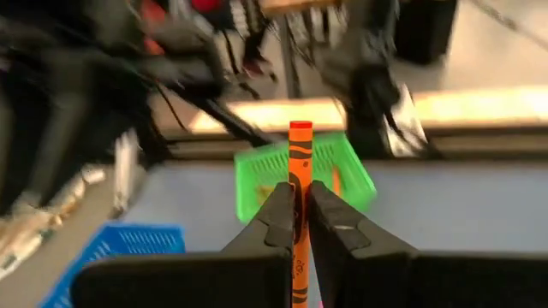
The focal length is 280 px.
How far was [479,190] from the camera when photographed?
0.340 metres

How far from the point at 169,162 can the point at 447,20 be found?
7.660ft

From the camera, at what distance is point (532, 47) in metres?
1.988

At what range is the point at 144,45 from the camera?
0.155 m

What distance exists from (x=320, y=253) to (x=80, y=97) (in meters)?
0.134

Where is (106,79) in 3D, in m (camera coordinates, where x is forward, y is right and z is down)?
(0.144, -0.087, -0.038)

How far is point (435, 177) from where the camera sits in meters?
0.369

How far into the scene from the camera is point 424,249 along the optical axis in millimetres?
295

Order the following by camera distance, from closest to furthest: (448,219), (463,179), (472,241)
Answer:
(472,241) < (448,219) < (463,179)

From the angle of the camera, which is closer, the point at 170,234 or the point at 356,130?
the point at 170,234

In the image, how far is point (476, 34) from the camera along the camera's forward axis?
2337 millimetres

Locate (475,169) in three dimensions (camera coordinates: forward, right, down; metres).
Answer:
(0.366, 0.268, 0.022)

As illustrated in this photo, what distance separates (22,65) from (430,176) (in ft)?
1.372

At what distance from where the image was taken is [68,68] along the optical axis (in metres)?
0.136

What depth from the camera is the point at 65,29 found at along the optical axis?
5.81 inches

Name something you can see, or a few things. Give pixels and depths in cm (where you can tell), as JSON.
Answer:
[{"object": "blue mesh basket", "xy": [128, 244]}, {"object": "slim orange-red crayon", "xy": [300, 167], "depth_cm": 9.9}, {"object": "grey-blue tabletop", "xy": [462, 214], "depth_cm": 31.9}, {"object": "orange crayon", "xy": [300, 184], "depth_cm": 9.8}, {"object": "green plastic mesh basket", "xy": [258, 175]}]

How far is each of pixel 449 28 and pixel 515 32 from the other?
0.630 metres

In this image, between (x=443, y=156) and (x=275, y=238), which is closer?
(x=275, y=238)
